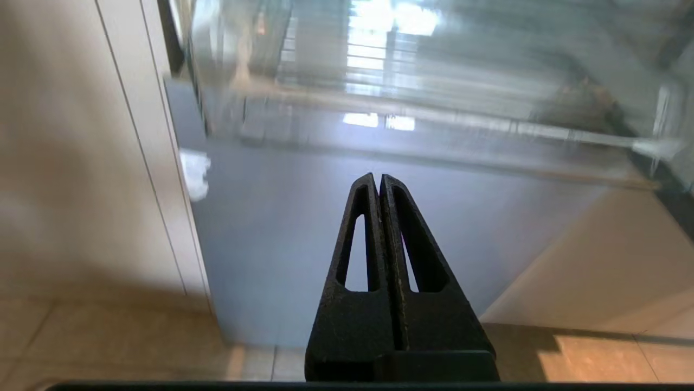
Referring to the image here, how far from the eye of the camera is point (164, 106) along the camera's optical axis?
1.674 feet

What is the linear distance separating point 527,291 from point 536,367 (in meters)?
0.331

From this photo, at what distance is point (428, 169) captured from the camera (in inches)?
19.16

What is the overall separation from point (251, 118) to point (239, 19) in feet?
0.372

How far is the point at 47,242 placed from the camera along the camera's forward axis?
75.8 cm

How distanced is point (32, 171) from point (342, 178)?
0.542 m

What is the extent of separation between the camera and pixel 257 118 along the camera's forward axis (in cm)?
42.6

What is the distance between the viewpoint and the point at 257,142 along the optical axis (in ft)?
1.480

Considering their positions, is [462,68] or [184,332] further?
[184,332]

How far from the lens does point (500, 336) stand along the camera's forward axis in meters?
1.100

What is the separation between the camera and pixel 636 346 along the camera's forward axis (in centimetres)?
115.5

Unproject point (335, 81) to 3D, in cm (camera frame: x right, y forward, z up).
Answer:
(-1.4, 44.6, 14.2)

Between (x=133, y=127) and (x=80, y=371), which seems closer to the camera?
(x=133, y=127)

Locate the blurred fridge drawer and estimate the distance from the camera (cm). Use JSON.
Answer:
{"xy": [434, 81], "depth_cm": 45.1}

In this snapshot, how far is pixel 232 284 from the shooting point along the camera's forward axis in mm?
709

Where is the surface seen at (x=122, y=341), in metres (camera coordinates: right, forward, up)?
(-0.599, 0.940, -0.393)

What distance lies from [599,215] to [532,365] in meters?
0.615

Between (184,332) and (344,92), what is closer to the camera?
(344,92)
